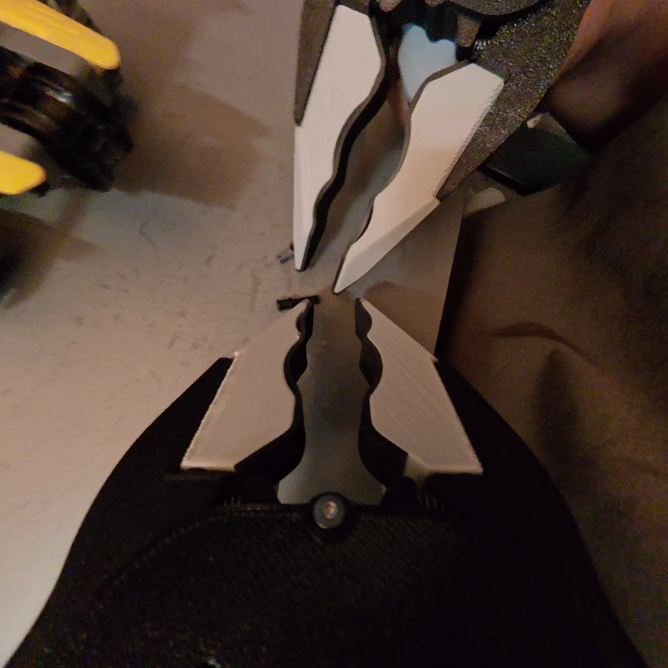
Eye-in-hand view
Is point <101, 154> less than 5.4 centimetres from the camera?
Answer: no
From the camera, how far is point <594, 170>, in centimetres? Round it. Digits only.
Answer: 18
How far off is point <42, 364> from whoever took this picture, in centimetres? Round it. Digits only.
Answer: 13
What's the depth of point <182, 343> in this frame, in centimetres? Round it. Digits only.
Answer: 15
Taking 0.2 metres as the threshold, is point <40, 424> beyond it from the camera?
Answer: no
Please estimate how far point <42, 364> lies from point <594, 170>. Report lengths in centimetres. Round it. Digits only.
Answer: 33
